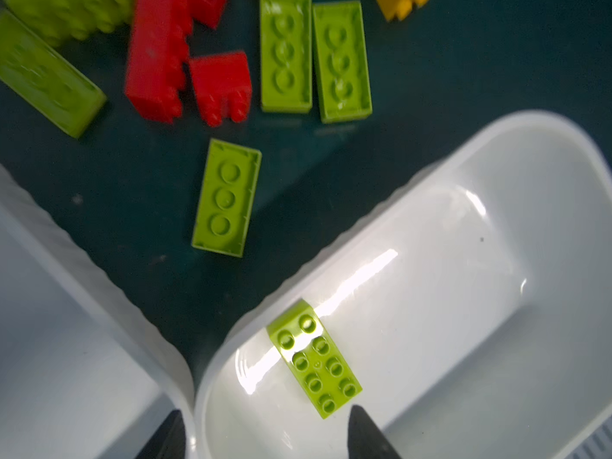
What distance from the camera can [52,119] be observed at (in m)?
0.151

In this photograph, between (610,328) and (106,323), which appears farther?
(610,328)

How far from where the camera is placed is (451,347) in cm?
22.5

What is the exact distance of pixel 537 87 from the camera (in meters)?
0.247

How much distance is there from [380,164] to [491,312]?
131 millimetres

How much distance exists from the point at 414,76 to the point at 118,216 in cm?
22.1

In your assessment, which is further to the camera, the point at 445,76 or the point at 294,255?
the point at 445,76

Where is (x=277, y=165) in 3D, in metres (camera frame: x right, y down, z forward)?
(-0.020, -0.040, 0.199)

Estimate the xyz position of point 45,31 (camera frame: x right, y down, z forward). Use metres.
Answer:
(-0.148, -0.105, 0.152)

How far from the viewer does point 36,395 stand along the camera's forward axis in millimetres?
157

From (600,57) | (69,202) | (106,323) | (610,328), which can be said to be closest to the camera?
(106,323)

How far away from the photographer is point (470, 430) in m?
0.199

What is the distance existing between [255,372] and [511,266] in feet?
0.651

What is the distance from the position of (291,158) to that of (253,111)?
0.039 metres

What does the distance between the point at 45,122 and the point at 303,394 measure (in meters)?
0.234

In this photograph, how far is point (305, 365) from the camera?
0.590 feet

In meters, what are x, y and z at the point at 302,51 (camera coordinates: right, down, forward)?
(-0.004, -0.107, 0.195)

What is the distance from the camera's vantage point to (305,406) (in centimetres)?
19.6

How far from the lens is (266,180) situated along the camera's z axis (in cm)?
19.7

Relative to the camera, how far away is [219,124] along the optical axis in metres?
0.185

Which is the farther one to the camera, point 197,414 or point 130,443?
point 130,443

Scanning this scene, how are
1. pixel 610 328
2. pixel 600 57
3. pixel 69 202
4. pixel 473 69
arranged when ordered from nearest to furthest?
pixel 69 202 → pixel 610 328 → pixel 473 69 → pixel 600 57

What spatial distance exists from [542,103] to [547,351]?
167mm
